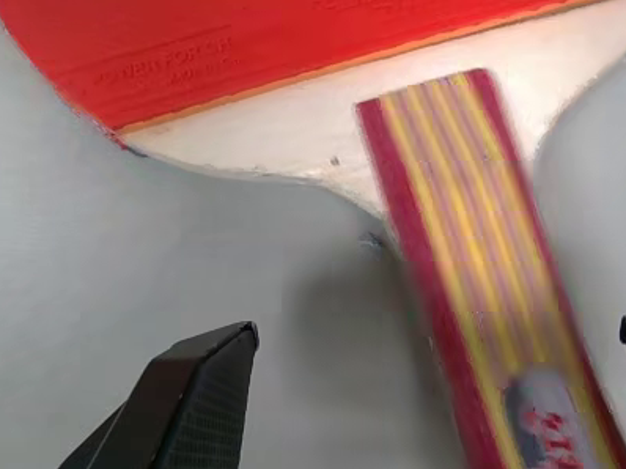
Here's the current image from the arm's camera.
Question: Can you tell if the spot at pixel (38, 159) is more than 100 millimetres away from the camera?
Answer: Yes

Question: How far from the spot at pixel (312, 25) is the spot at pixel (362, 175)?
Answer: 31 millimetres

Question: Kindly provide the distance between the spot at pixel (321, 386) and the spot at pixel (392, 59).
Answer: 68 millimetres

